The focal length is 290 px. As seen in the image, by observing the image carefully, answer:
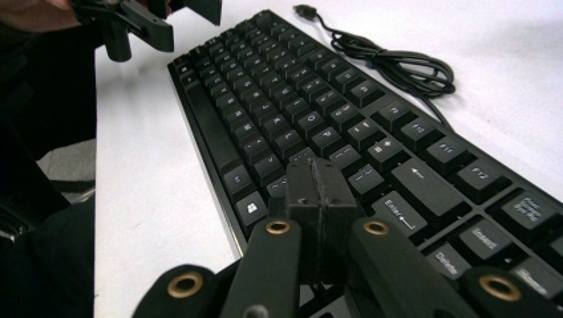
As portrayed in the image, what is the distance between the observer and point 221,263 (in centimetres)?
16.1

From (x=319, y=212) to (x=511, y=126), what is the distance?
16.0 cm

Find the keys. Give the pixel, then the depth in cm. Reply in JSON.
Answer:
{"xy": [299, 100], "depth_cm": 20.0}

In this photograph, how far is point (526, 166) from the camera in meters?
0.147

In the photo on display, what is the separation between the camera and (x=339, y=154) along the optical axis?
160 millimetres

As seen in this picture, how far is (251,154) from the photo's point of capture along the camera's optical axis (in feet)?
0.597

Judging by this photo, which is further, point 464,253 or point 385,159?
point 385,159

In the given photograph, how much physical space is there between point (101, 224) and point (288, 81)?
0.570 feet

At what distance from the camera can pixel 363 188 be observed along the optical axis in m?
0.143

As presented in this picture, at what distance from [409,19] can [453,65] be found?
8.2cm

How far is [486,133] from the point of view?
0.166m

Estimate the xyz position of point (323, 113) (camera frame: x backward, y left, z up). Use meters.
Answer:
(-0.189, -0.027, 0.030)

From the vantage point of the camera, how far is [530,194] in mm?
118

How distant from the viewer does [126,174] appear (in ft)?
0.769

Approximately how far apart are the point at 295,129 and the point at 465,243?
4.46 inches

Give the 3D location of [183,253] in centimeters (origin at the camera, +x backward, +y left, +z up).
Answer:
(-17.2, 5.8, -5.7)

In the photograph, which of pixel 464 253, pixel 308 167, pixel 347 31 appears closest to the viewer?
pixel 308 167

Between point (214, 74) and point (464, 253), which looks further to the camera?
point (214, 74)
